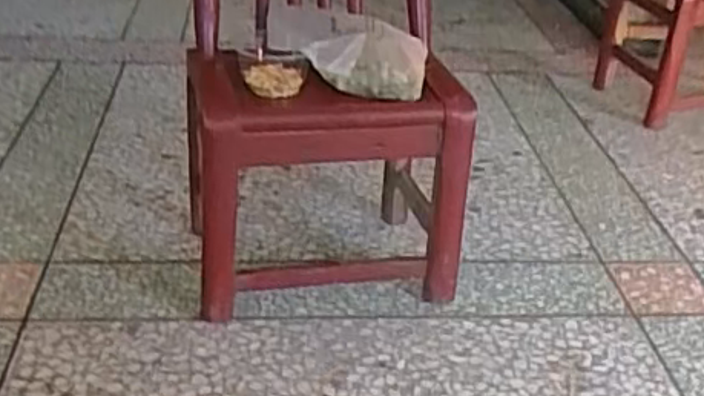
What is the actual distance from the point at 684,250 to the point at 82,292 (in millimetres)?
976

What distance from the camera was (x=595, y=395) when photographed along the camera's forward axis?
1.16 meters

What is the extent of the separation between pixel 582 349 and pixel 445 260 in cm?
23.0

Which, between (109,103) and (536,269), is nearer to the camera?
(536,269)

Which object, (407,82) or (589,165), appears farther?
(589,165)

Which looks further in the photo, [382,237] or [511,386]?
[382,237]

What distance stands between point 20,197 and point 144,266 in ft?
1.00

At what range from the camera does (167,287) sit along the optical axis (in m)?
1.29

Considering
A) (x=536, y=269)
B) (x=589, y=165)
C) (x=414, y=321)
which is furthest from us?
(x=589, y=165)

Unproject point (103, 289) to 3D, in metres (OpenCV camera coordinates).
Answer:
(-0.363, 0.133, 1.291)

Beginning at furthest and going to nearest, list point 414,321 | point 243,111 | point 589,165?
point 589,165 > point 414,321 > point 243,111

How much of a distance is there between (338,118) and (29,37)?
4.230 feet

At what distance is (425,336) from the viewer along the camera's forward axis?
1.25 metres

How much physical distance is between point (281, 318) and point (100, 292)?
268 millimetres

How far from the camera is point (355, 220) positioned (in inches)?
58.75

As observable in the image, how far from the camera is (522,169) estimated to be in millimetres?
1675

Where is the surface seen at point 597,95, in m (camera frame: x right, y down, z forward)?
(0.589, -0.245, 2.081)

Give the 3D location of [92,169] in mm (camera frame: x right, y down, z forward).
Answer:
(-472, -52, 1606)

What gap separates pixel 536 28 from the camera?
2.53 m

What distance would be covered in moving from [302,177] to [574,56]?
95.5 centimetres

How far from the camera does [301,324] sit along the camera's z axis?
1.25 m

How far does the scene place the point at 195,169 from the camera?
1.35 metres

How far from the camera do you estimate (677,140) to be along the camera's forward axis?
185.9 centimetres
